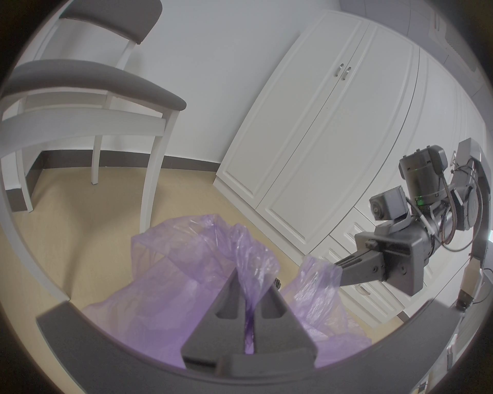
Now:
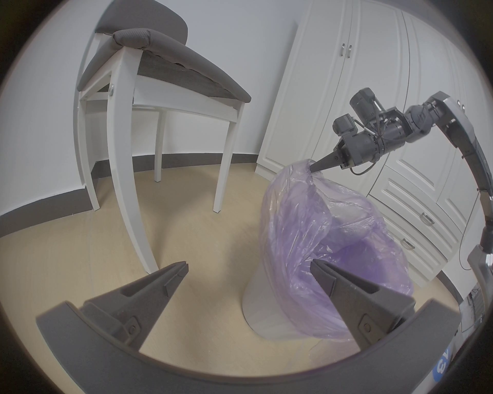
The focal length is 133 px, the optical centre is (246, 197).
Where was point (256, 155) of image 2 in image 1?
[218, 165]
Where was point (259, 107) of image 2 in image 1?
[234, 114]
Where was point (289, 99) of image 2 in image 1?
[264, 112]
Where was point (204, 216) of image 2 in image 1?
[127, 238]
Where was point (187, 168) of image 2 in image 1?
[134, 168]
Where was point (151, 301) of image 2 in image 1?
on the gripper
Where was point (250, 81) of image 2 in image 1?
[228, 82]
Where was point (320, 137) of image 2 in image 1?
[287, 161]
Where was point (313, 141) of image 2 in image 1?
[279, 165]
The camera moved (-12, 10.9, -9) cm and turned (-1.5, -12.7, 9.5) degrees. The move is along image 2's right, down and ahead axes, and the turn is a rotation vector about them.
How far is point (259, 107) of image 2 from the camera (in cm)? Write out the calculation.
Same point in image 1: (234, 114)
Lens distortion: too large to triangulate
Depth by eye ≈ 102.8 cm
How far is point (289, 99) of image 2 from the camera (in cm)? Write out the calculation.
Same point in image 1: (264, 112)
Lens distortion: too large to triangulate
Depth by eye ≈ 74.8 cm
